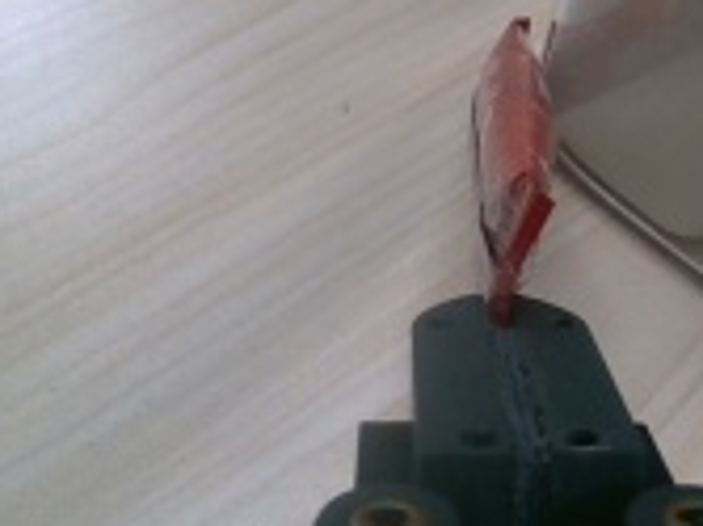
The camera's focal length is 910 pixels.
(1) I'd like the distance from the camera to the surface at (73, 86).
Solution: Around 0.225 m
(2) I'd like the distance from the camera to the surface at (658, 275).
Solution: Around 0.206 m
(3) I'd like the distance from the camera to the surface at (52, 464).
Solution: Around 0.165 m
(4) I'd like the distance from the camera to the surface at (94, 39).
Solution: Around 0.237 m
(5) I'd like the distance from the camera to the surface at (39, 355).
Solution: Around 0.178 m
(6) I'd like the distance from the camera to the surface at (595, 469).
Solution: Around 0.077 m
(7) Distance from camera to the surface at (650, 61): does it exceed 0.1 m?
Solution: Yes
